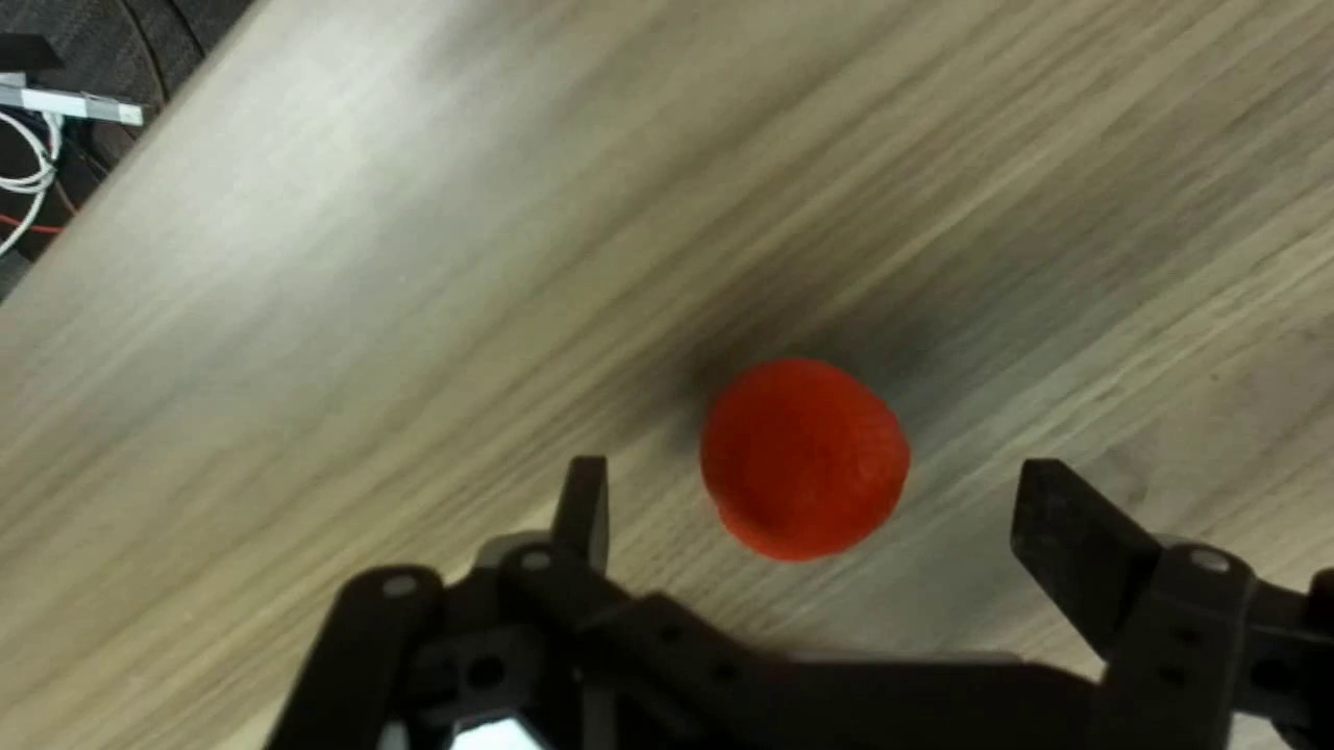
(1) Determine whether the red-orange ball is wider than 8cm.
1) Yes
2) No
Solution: 2) No
